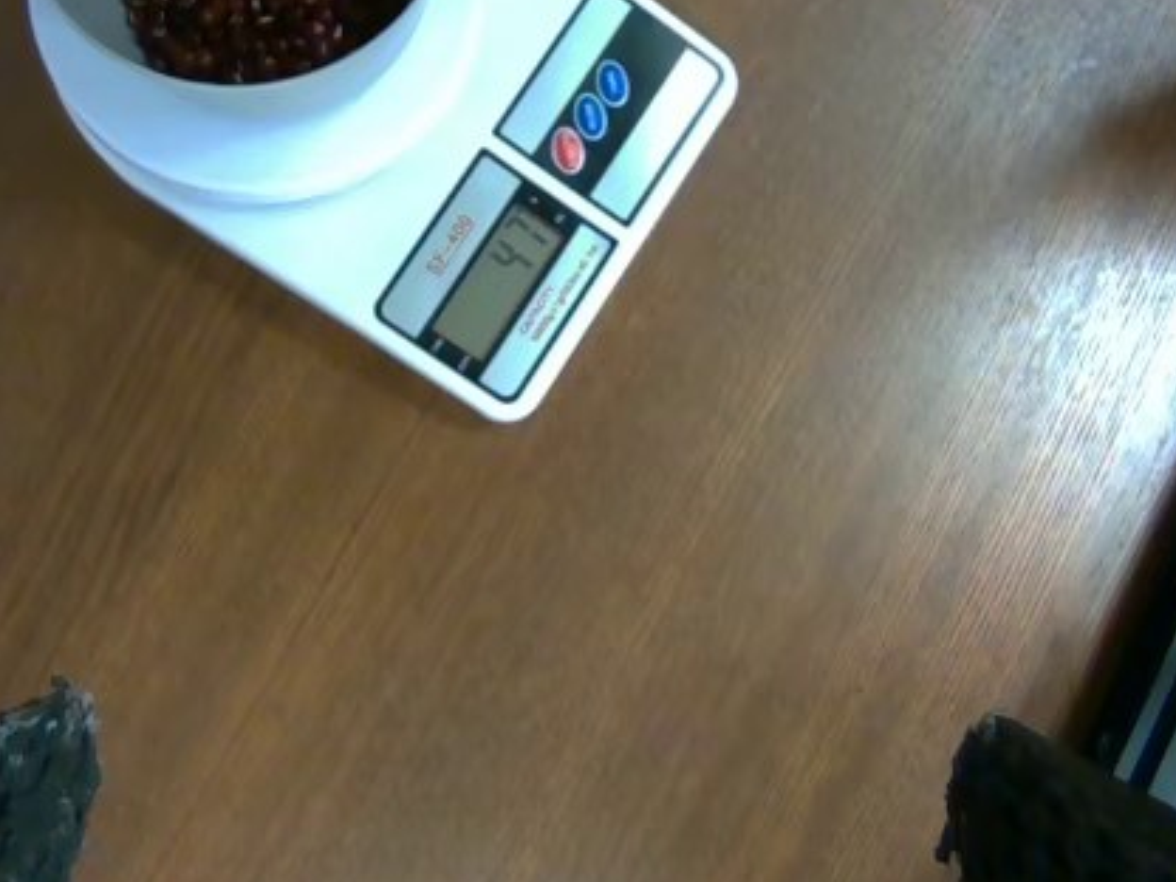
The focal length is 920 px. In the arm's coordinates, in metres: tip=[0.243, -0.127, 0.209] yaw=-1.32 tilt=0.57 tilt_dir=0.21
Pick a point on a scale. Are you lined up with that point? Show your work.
Scale: pixel (445, 204)
Going straight down, the gripper lands at: (517, 608)
Gap right in the picture ≈ -0.027 m
Gap up in the picture ≈ 0.133 m
Picture right, in the arm's axes = (cos(yaw), sin(yaw)) = (cos(-1.32), sin(-1.32)) = (0.248, -0.969)
Picture up, in the arm's axes = (-sin(yaw), cos(yaw)) = (0.969, 0.248)
Move = gap right × picture right + gap up × picture up = -0.027 × (0.248, -0.969) + 0.133 × (0.969, 0.248) = (0.122, 0.059) m
Goal = tip + move = (0.243, -0.127) + (0.122, 0.059) = (0.365, -0.068) m
Length of the move = √(0.122² + 0.059²) = 0.136 m
Lined up (within 0.02 m)? 0.136 ≥ 0.02, so no
